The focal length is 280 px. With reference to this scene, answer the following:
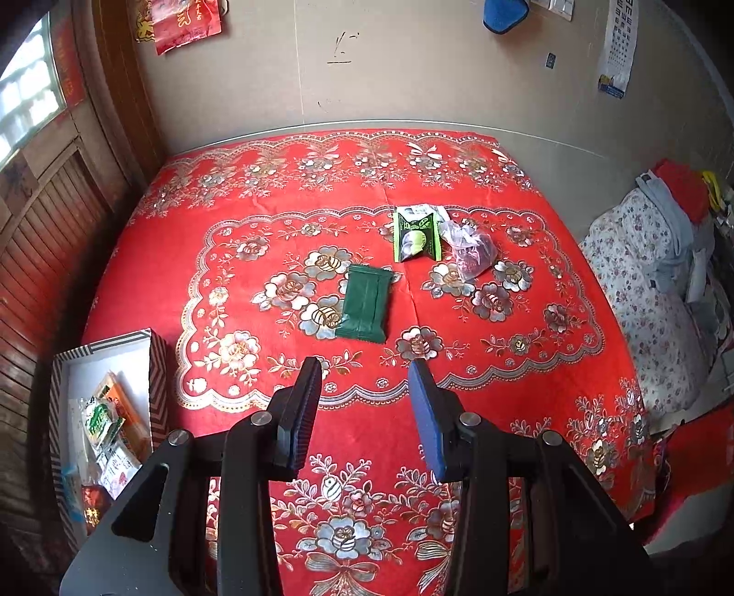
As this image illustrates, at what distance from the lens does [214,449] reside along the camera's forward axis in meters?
0.066

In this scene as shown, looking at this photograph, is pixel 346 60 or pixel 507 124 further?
pixel 507 124

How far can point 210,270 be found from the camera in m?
0.341

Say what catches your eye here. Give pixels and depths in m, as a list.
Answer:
- dark green snack packet (366,304): 0.311 m
- red floral tablecloth (528,390): 0.268 m
- lighter green packet (416,235): 0.333 m
- striped box (156,381): 0.235 m

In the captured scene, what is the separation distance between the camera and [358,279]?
1.081 feet

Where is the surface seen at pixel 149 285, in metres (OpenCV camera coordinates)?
(-0.313, -0.021, 0.326)

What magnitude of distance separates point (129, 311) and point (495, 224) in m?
0.570

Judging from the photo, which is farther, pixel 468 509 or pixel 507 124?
pixel 507 124

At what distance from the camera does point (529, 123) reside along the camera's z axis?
1.984 feet

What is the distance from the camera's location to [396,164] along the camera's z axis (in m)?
0.480

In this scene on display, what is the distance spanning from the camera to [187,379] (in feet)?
0.862

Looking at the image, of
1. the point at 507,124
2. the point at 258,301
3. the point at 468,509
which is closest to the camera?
the point at 468,509

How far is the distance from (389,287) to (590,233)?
1327 millimetres

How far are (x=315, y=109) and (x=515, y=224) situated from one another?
20.05 inches

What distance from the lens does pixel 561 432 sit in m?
0.238

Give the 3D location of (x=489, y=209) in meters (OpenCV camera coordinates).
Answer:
(0.211, -0.151, 0.422)

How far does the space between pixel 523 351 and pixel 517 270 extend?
123mm

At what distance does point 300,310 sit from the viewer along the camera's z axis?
315 mm
